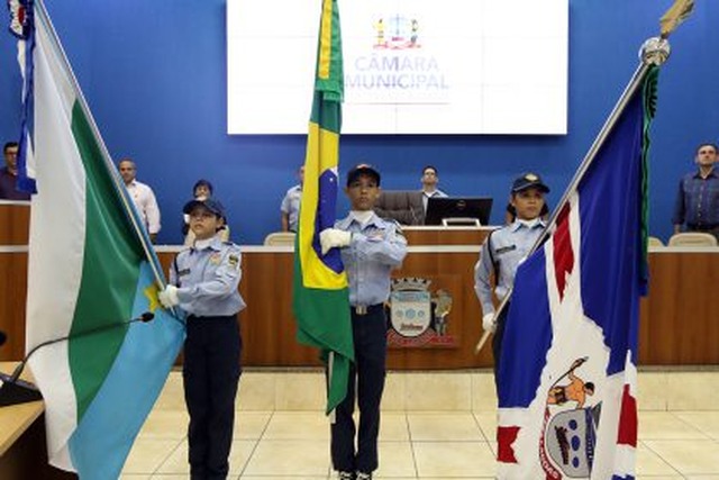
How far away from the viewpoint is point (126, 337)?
2070mm

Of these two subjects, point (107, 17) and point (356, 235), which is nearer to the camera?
point (356, 235)

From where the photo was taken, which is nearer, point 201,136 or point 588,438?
point 588,438

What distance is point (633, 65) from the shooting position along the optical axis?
7.48m

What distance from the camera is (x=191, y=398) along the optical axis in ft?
9.83

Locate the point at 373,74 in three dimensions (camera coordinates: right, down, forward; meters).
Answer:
(0.15, -1.76, 7.25)

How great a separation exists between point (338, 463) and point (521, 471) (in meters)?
1.10

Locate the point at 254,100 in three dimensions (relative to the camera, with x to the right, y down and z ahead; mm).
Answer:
(-1122, -1488, 7266)

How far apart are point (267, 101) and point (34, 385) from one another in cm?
573

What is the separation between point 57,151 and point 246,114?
5.53m

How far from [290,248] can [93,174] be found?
2557 millimetres

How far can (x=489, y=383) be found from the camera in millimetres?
4539

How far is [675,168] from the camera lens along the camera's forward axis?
7.59m

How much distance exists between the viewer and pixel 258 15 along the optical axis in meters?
7.19

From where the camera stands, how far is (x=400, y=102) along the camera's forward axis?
729 cm

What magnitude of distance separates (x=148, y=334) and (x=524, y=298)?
1322 millimetres

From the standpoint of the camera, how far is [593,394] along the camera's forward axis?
2.01 metres

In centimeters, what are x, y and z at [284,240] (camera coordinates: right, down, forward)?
(-54, 0, 490)

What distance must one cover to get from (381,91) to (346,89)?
37 cm

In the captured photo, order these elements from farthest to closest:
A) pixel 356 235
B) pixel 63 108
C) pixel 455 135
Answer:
pixel 455 135
pixel 356 235
pixel 63 108

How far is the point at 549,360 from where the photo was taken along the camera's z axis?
2.21 metres

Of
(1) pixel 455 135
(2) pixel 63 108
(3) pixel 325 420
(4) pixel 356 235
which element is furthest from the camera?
(1) pixel 455 135

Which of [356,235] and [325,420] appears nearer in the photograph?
[356,235]
